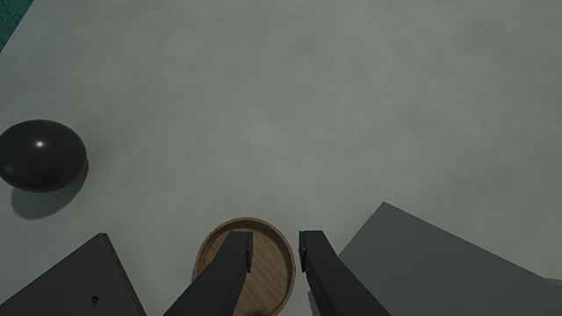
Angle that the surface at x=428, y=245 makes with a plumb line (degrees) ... 44°
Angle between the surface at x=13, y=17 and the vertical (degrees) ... 0°
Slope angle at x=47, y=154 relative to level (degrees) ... 52°
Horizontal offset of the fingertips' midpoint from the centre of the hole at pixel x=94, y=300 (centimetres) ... 15 cm
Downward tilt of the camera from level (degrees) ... 71°
